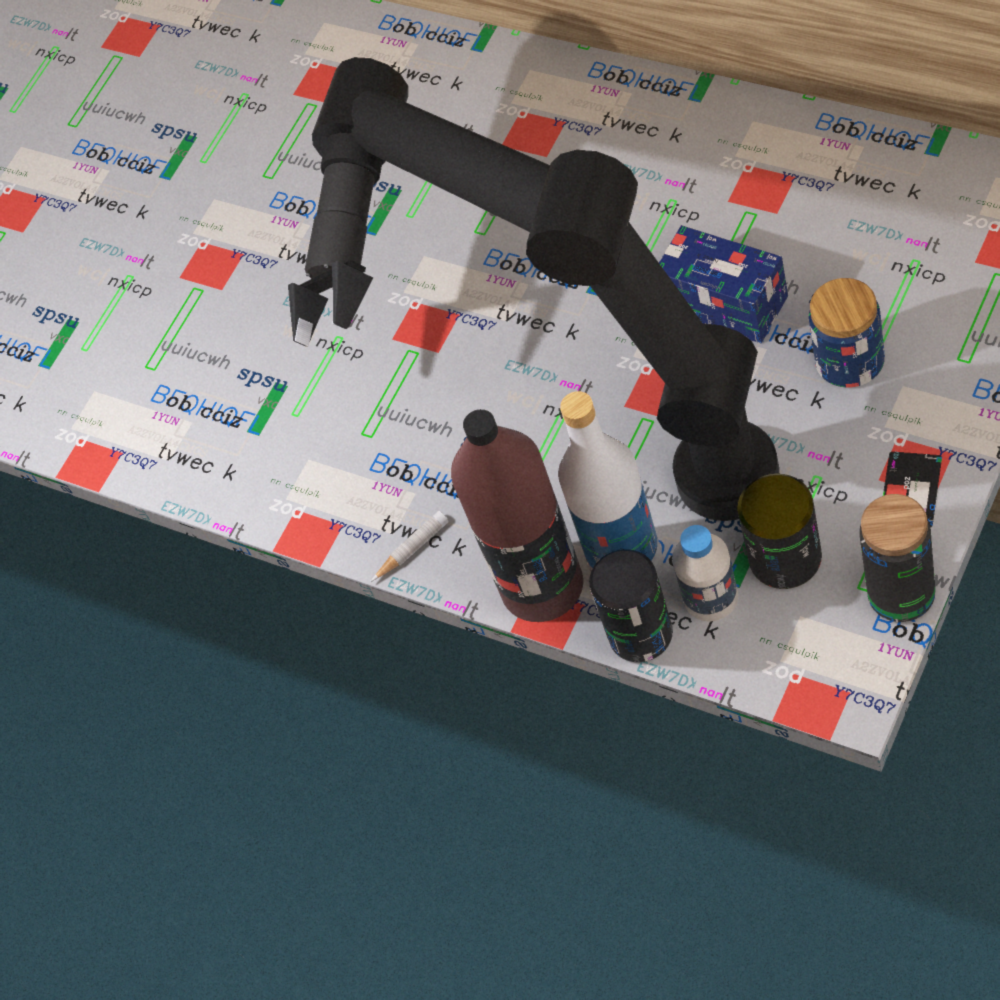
Query: What's the z-distance of the can at pixel (631, 605) from the camera? (in meters) Digits only.
Result: 2.14
Query: How far is point (770, 801) from where the picture was taken? (in meters) Digits only.
Result: 3.06
Query: Find the depth of the card at pixel (914, 478). (in meters) Digits only.
Result: 2.28
Query: I want to know how far the jar at pixel (846, 332) is from the camera. (in meters) Digits only.
Result: 2.27
Query: depth from camera for the box at pixel (727, 281)
(in meters) Digits only.
Result: 2.36
Query: Let me check the distance from the jar at pixel (846, 332) to the card at pixel (914, 478). (in meters) Digits only.
Result: 0.17
Query: Need depth of point (420, 195) from the camera. (in meters) Digits only.
Result: 2.61
Query: distance camera point (851, 341)
(in meters) Digits only.
Result: 2.28
